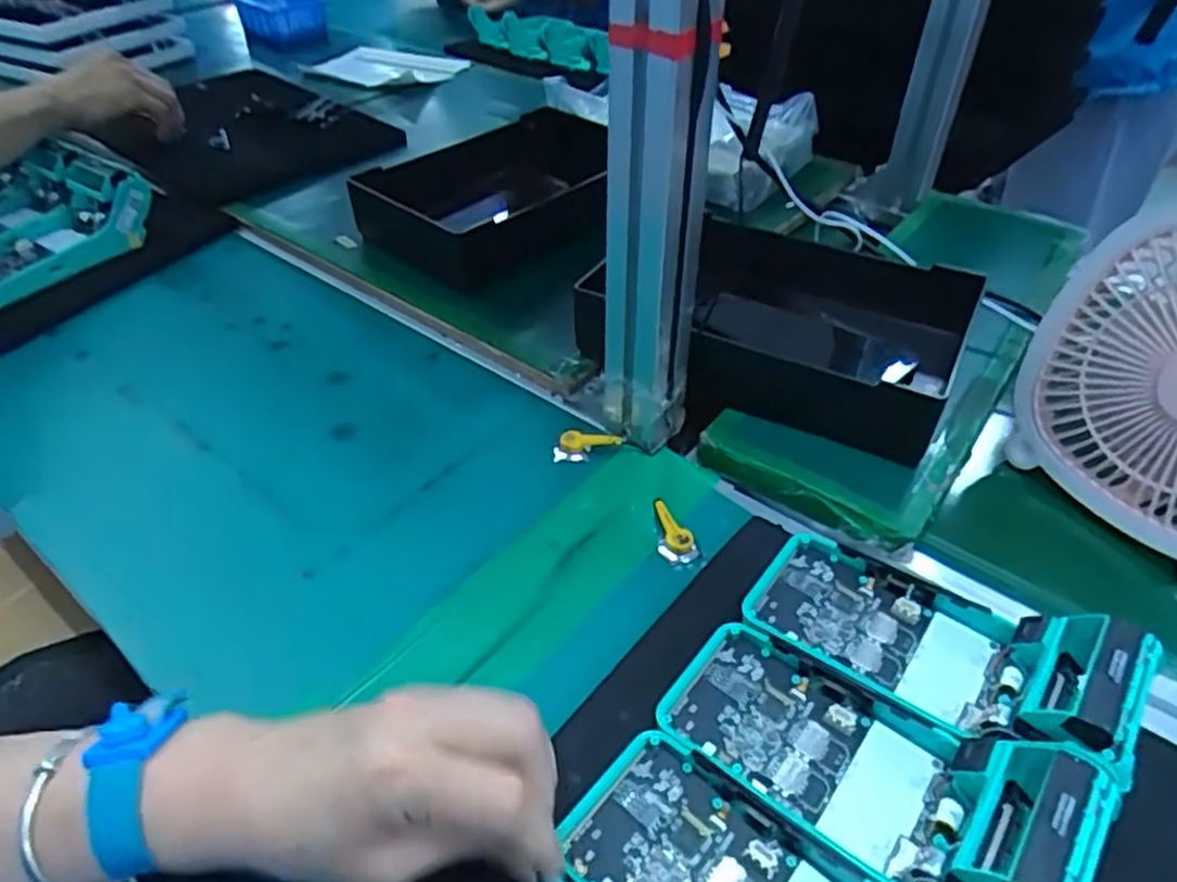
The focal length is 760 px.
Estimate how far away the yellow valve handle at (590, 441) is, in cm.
51.4
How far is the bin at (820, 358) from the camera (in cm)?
54.4
